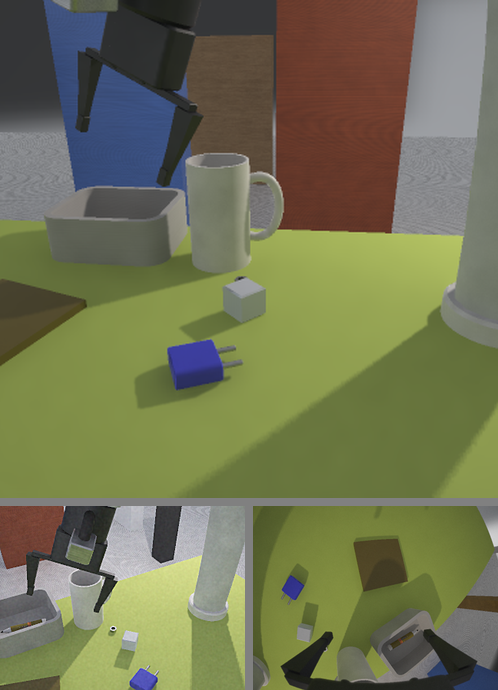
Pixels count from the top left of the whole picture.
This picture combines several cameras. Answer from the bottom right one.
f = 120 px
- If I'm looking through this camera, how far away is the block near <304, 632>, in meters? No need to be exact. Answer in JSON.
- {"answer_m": 0.19}
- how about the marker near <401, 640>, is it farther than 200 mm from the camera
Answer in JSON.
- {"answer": true}
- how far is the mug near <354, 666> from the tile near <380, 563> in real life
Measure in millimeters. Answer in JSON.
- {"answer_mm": 208}
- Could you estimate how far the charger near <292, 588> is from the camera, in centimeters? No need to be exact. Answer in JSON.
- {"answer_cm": 19}
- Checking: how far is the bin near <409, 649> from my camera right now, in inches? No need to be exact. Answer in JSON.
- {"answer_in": 11}
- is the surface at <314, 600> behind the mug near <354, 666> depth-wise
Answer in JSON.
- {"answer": true}
